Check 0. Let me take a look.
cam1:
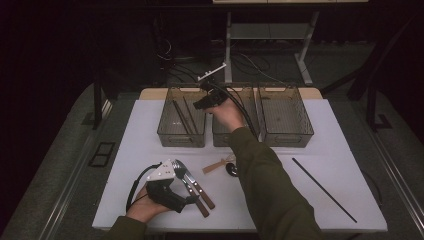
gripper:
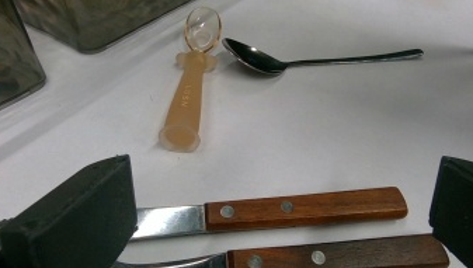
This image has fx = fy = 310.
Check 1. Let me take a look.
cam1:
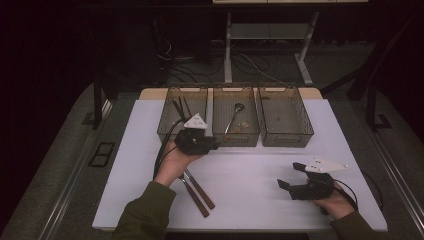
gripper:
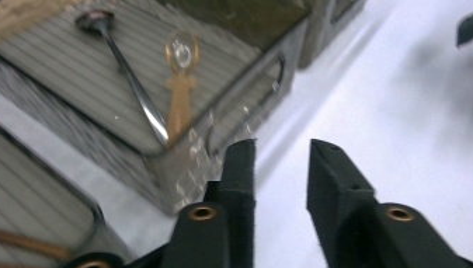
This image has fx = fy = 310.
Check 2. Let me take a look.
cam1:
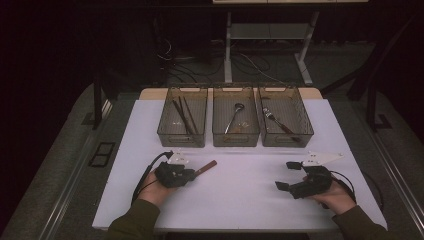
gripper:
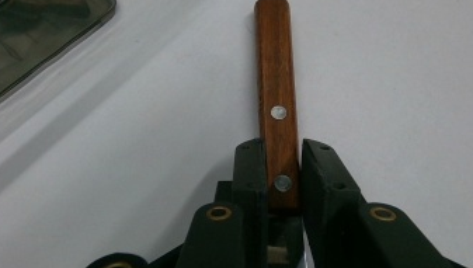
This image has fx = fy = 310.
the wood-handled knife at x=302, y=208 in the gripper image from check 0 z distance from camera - 13.8 centimetres.
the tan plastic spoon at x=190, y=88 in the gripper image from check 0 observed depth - 18.3 centimetres.
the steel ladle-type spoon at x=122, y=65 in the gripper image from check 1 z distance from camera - 27.3 centimetres.
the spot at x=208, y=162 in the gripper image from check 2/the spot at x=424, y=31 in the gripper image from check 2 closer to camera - The spot at x=208, y=162 in the gripper image from check 2.
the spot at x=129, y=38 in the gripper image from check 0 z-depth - 23.4 centimetres.
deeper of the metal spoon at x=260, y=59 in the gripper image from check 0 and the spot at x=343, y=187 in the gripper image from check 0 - The metal spoon at x=260, y=59 in the gripper image from check 0.
